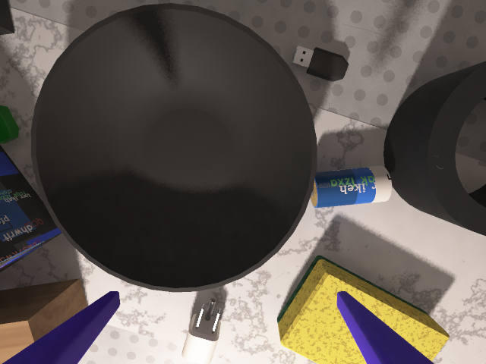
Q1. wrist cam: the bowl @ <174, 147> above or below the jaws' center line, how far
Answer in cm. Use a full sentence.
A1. Measured in the wrist cam image, the bowl's vertical distance from the end effector's aim line is 7.0 centimetres up.

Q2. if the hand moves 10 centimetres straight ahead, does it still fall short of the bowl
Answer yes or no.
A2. No.

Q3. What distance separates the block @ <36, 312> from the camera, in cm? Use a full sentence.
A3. Measured from the camera, the block @ <36, 312> is 17.1 centimetres away.

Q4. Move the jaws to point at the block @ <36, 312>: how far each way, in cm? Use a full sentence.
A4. To center the block @ <36, 312> on the tool axis, the gripper moves 13.2 centimetres left and 3.8 centimetres down.

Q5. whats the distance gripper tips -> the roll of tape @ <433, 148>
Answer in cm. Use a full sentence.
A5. Right now, the roll of tape is 14.0 centimetres from the gripper tips.

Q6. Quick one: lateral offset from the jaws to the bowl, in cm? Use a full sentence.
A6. The side-to-side move that centers the gripper on the bowl is 4.5 centimetres left.

